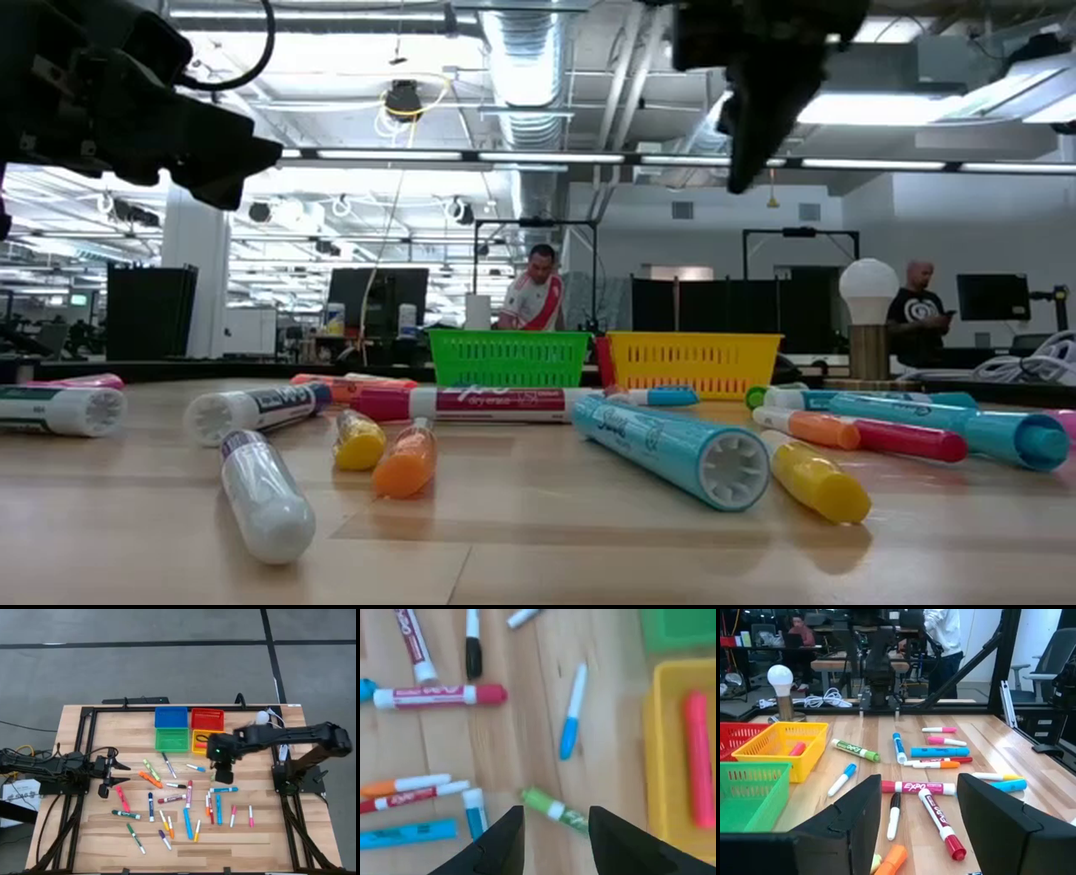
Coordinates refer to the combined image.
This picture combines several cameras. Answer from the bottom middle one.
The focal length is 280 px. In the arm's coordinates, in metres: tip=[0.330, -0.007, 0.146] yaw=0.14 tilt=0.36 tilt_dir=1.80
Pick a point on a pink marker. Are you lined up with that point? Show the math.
Pink marker: at (698, 757)
Where the gripper would land: (546, 786)
Error right in the picture ≈ 0.134 m
Error up in the picture ≈ 0.028 m
Picture right, in the arm's axes = (cos(yaw), sin(yaw)) = (cos(0.14), sin(0.14)) = (0.990, 0.140)
Picture up, in the arm's axes = (-sin(yaw), cos(yaw)) = (-0.140, 0.990)
Move = error right * picture right + error up * picture up = 0.134 * (0.990, 0.140) + 0.028 * (-0.140, 0.990) = (0.129, 0.046) m
Goal = tip + move = (0.330, -0.007) + (0.129, 0.046) = (0.459, 0.039) m
Distance to move = sqrt(0.129^2 + 0.046^2) = 0.137 m
Lined up (within 0.02 m)? 0.137 >= 0.02, so no
